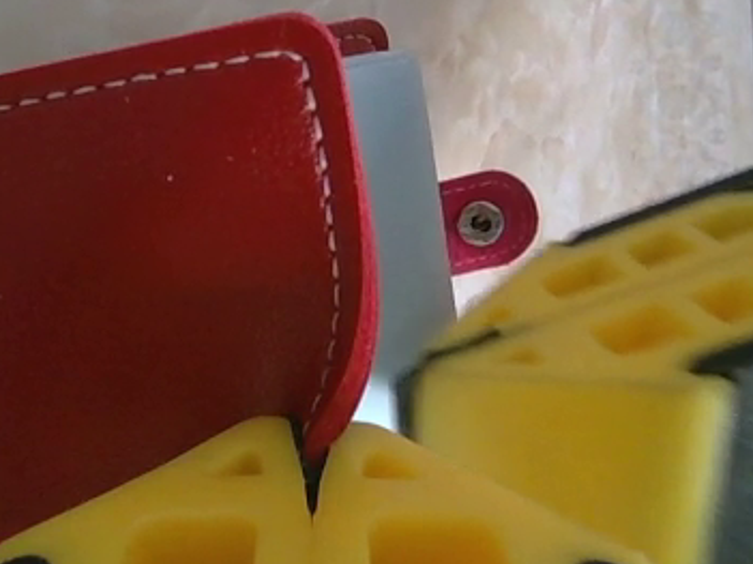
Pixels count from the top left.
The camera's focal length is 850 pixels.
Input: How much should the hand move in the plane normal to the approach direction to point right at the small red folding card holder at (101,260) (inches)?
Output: 0.9 inches left and 0.9 inches up
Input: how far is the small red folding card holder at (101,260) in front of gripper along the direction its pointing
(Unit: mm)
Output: 6 millimetres
